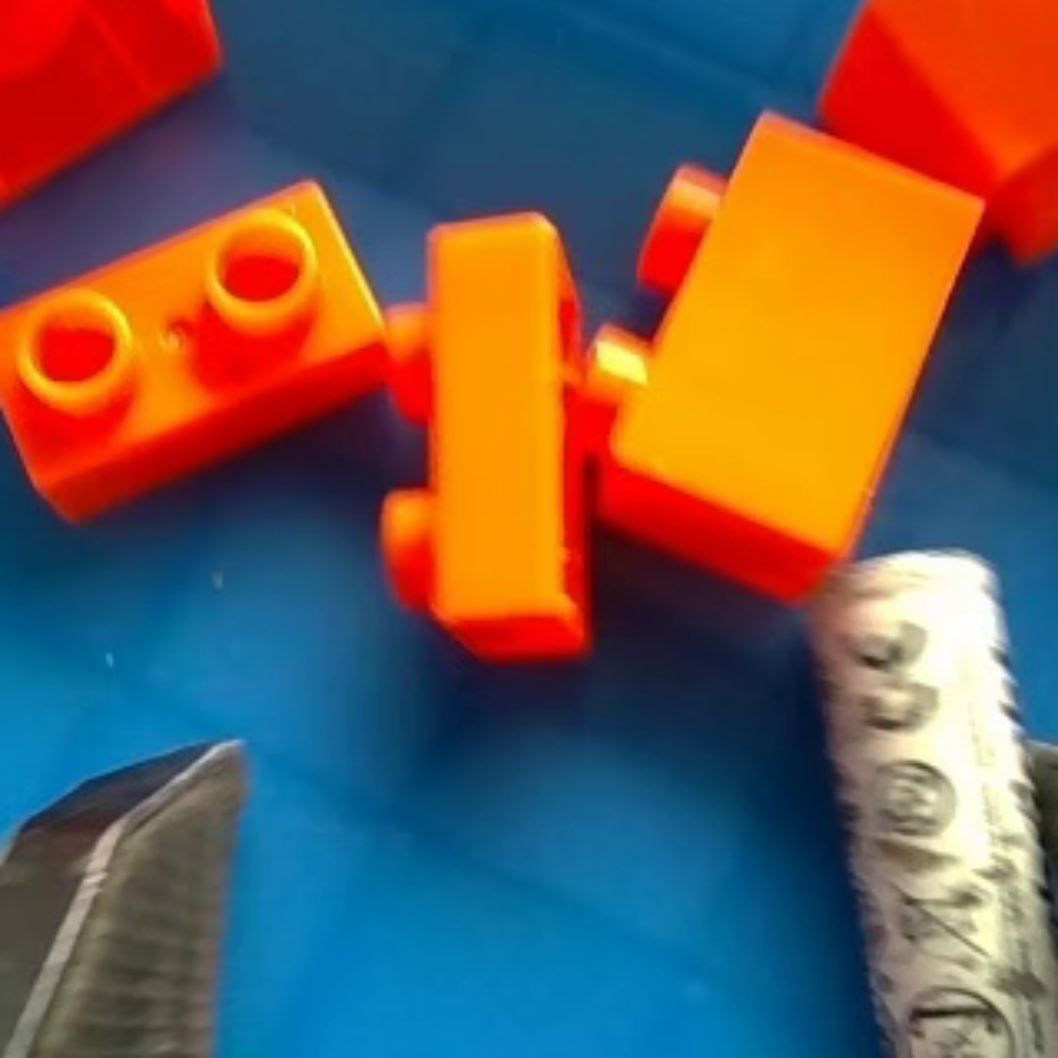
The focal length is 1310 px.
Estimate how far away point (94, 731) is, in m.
0.114
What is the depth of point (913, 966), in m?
0.099
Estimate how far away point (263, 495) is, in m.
0.117
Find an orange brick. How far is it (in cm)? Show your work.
Pixel: (787, 363)
Edges: (677, 553), (848, 150)
Size in pixels = sqrt((848 - 677)**2 + (553 - 150)**2) = 438 px
Actual size ~ 3.5 cm
Depth = focal length * actual size / size in pixels = 1310 * 3.5 / 438 = 10.5 cm
